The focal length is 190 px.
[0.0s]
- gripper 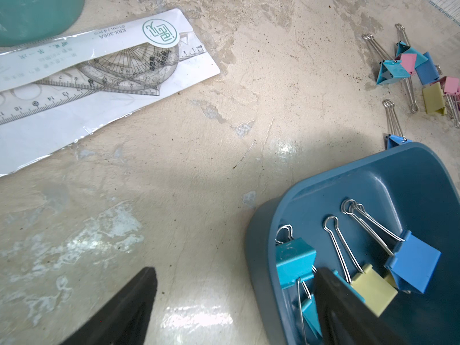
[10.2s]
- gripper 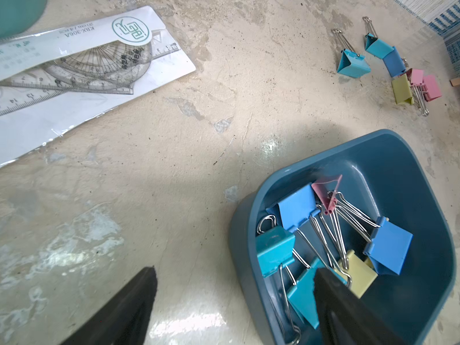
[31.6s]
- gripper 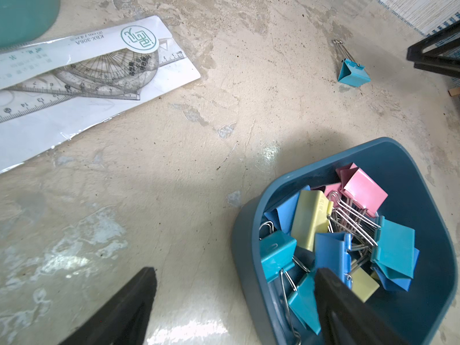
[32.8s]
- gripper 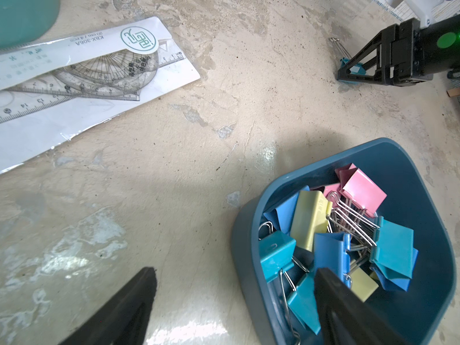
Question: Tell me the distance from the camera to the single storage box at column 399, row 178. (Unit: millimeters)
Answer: 221

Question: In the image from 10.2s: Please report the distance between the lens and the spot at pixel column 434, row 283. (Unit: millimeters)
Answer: 182

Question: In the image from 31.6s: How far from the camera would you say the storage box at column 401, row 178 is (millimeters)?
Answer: 220

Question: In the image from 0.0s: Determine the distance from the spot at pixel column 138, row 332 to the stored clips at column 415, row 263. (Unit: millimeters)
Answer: 249

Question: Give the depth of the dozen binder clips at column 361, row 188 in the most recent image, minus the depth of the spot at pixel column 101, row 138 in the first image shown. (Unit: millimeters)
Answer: 52

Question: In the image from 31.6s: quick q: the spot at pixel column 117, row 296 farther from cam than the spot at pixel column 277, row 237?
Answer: no

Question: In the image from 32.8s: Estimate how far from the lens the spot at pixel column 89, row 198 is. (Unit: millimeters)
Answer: 147

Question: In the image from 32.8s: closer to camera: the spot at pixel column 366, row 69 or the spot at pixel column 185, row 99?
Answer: spot at pixel column 185, row 99

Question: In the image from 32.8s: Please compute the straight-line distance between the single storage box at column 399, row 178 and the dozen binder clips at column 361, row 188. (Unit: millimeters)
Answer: 59

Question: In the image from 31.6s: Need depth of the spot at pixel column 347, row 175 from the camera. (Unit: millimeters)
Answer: 208

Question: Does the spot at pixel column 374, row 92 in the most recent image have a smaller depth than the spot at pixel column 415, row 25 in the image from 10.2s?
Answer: yes

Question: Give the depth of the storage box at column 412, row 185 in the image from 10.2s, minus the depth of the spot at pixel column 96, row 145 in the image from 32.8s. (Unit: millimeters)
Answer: 56

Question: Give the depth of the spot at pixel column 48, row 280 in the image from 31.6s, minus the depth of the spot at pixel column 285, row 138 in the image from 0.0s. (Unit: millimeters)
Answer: -81

